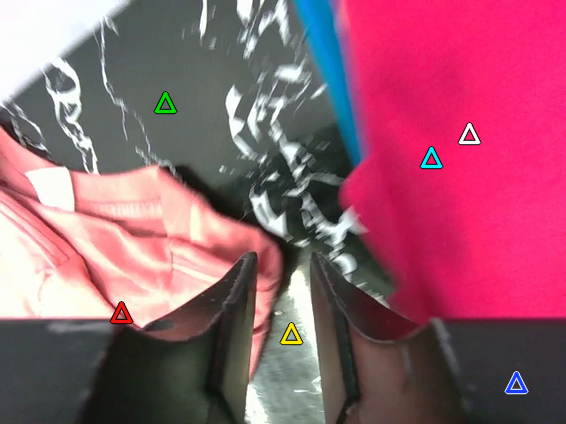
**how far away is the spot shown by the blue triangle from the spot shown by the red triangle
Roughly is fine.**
226 mm

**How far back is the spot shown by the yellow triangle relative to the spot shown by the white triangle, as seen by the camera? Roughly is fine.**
96 mm

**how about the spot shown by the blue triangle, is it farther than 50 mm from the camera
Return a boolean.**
false

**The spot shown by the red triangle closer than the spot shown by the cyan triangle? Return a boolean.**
false

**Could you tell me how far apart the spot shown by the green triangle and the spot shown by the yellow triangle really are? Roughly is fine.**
144 mm

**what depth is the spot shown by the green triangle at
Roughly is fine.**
189 mm

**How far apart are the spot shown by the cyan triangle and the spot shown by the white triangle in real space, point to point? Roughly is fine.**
11 mm

